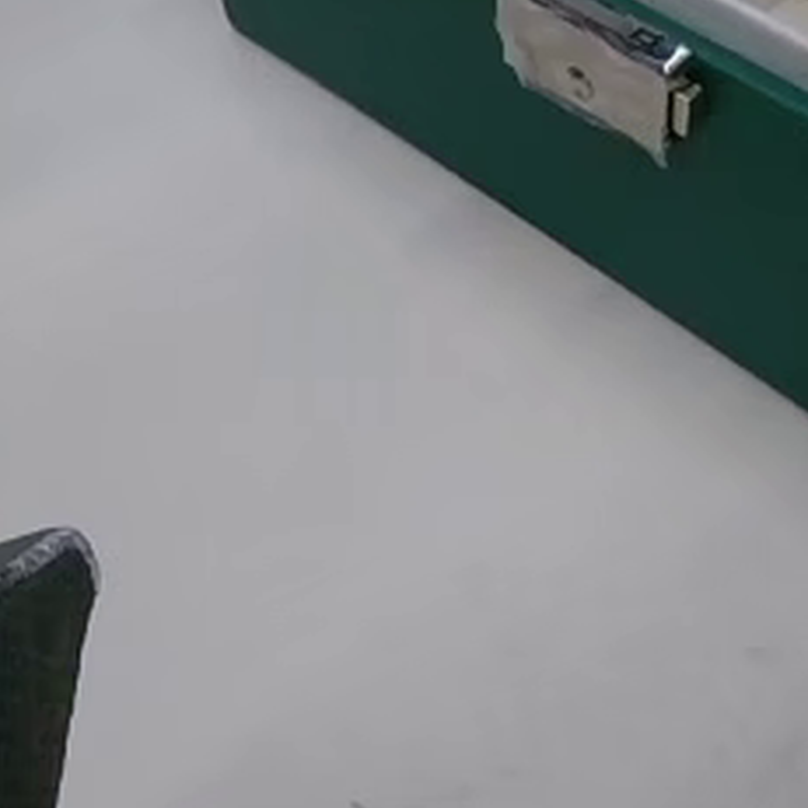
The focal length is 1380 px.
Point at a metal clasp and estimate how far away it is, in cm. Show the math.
Pixel: (578, 50)
Edges: (567, 105), (622, 11)
Size in pixels = √((622 − 567)² + (105 − 11)²) = 109 px
Actual size ≈ 1.7 cm
Distance from the camera = focal length × actual size ÷ size in pixels = 1380 × 1.7 ÷ 109 = 21.5 cm
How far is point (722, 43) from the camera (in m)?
0.190
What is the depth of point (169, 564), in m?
0.211
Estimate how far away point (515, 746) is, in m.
0.189
